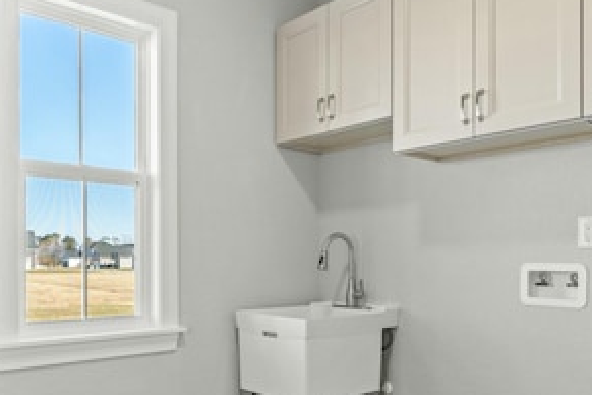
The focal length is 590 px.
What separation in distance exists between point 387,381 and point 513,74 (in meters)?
1.54

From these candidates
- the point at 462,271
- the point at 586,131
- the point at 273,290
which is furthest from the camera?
the point at 273,290

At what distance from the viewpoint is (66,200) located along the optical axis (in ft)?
8.20

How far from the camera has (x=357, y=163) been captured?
10.2 feet

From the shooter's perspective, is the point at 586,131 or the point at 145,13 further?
the point at 145,13

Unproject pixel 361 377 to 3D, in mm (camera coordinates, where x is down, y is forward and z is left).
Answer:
(828, 2611, -300)

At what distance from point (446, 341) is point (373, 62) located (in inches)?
51.0

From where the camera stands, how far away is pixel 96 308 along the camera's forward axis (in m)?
2.54

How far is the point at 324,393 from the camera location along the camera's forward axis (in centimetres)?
246

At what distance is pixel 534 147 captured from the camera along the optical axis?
7.86ft

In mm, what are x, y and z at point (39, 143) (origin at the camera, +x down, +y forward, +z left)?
(-203, 2454, 1025)

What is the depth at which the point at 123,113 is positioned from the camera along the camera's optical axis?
107 inches

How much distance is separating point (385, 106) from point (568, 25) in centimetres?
81

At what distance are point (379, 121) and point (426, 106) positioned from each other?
287 millimetres

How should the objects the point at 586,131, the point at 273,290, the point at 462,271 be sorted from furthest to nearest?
the point at 273,290 > the point at 462,271 > the point at 586,131

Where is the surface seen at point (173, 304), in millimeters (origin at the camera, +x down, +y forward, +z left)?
(495, 2671, 554)

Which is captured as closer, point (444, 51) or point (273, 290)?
point (444, 51)

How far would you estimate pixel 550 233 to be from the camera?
7.55ft

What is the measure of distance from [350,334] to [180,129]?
4.01 ft

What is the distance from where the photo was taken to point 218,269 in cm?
287

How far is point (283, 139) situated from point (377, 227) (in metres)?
0.66

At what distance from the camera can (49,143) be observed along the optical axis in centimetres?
248

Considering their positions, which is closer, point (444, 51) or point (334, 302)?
point (444, 51)
